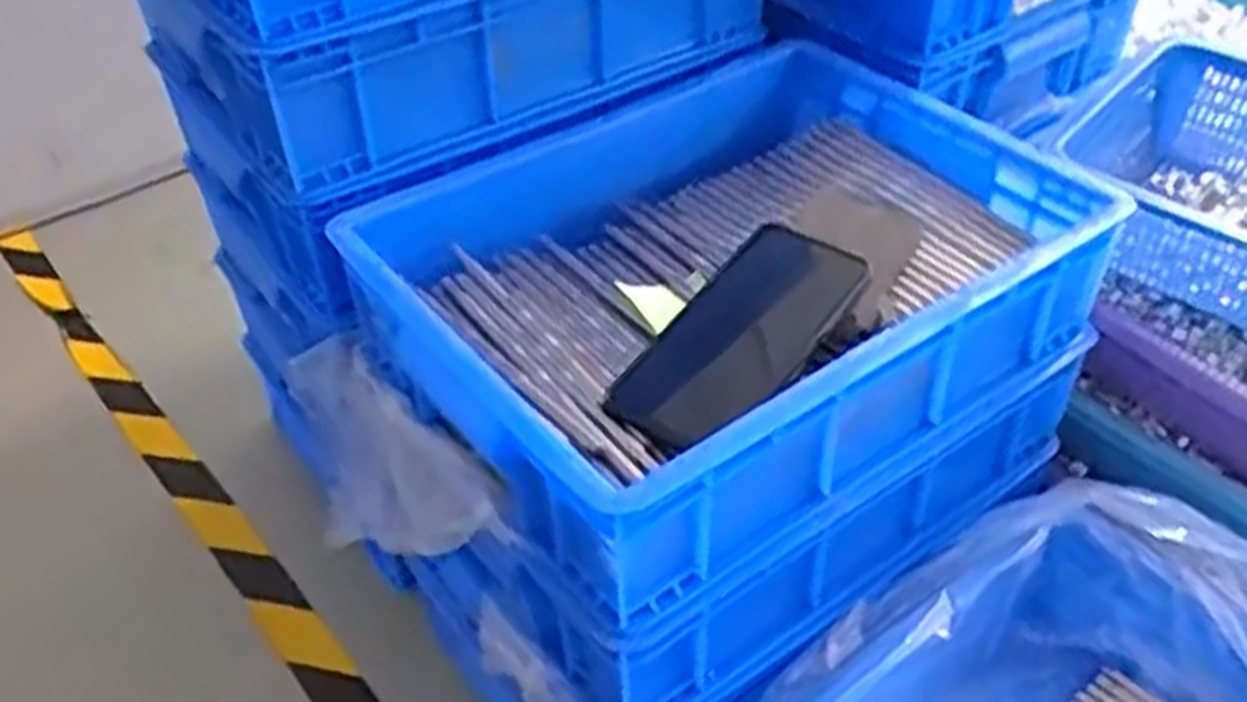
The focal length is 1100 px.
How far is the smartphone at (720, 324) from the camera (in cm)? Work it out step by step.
Edge pixels: (830, 243), (649, 439)
Physical size across the line of sight ≈ 15.1 cm
Apparent size = √((830 - 649)² + (439 - 243)²) = 267 px
Depth = focal length × physical size / apparent size = 1100 × 15.1 / 267 = 62.2 cm
